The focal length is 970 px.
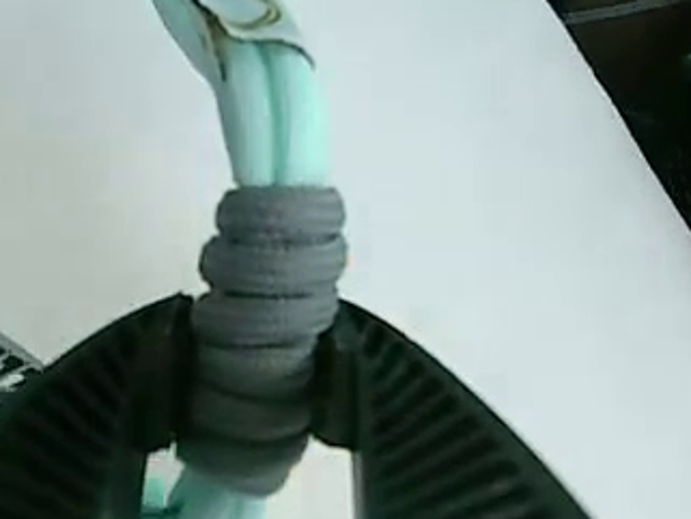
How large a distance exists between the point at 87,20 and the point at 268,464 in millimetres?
373

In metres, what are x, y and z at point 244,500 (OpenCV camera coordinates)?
(-0.014, 0.033, 0.138)

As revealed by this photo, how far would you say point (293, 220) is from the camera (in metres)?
0.130

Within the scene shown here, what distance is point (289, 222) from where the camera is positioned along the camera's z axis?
0.129 meters

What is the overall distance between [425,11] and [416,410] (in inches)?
18.28

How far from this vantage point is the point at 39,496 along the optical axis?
95 millimetres

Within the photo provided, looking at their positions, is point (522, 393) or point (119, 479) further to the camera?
point (522, 393)

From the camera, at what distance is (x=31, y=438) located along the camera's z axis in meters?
0.103

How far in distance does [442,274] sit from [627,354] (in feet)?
0.349

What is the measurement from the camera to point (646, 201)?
1.830ft

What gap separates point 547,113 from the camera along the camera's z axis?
554 mm

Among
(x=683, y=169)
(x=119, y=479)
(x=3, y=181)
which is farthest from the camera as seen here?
(x=683, y=169)

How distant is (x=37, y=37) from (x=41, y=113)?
4.1cm

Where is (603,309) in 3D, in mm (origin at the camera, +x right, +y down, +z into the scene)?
(133, 25, 514)

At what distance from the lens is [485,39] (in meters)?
0.558

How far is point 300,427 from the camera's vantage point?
13.2 cm

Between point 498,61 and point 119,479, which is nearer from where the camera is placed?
point 119,479

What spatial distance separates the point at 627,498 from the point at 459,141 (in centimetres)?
19.2

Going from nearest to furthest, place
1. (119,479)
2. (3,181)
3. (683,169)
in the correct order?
(119,479)
(3,181)
(683,169)

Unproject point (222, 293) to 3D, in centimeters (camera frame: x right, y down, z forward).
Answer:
(-1.7, 0.5, 13.1)

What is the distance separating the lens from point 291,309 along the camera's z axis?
12.9cm

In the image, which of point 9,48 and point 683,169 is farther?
point 683,169

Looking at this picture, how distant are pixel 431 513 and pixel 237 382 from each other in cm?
4.0
